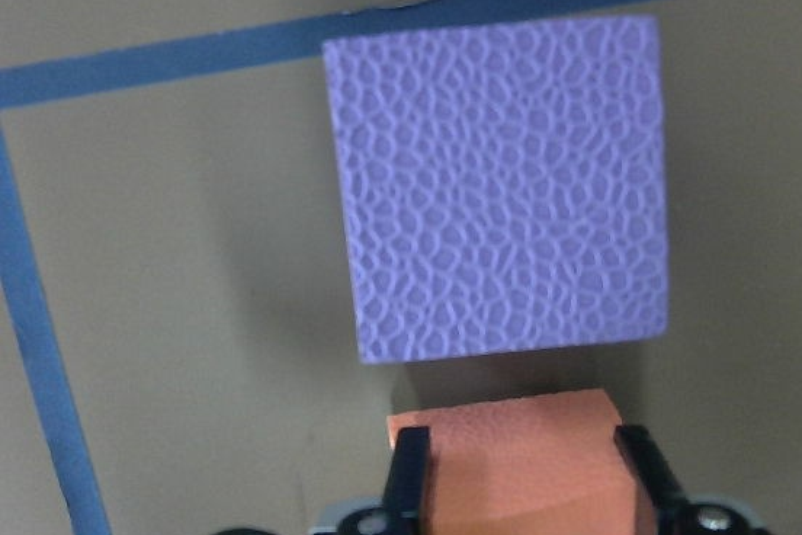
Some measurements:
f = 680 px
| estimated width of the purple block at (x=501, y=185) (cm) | 5.9 |
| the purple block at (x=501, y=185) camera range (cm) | 12.3 |
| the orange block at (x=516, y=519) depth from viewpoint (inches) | 5.2 |
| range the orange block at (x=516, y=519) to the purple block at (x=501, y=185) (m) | 0.064 |
